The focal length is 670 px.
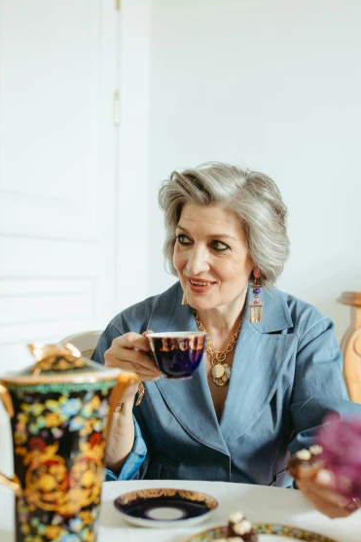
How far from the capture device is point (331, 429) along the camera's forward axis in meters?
0.53

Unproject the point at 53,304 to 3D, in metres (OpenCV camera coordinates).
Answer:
(-0.46, 0.12, 2.41)

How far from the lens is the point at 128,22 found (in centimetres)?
289

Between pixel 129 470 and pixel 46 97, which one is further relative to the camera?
pixel 46 97

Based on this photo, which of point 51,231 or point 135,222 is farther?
point 135,222

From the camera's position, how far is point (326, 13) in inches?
111

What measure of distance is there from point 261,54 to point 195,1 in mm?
414

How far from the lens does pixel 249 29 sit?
2.94 m

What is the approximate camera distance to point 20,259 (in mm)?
2222

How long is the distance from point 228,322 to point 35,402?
101 cm

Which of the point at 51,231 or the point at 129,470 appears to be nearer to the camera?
the point at 129,470

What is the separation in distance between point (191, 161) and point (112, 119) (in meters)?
0.43

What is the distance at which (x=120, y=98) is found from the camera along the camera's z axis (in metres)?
2.83

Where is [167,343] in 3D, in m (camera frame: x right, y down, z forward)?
(-0.02, 0.12, 1.07)

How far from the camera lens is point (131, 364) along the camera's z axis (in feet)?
4.17

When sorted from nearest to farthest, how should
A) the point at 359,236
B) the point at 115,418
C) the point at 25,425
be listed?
1. the point at 25,425
2. the point at 115,418
3. the point at 359,236

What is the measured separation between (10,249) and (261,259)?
0.90 metres

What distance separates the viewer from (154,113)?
3.09 m

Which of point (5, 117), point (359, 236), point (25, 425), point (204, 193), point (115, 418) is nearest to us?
point (25, 425)

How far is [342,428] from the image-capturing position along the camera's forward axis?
53 cm

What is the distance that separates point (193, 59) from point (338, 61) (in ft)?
2.13

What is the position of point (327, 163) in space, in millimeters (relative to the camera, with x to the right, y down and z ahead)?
(601, -437, 2775)

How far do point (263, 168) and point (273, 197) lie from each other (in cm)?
121
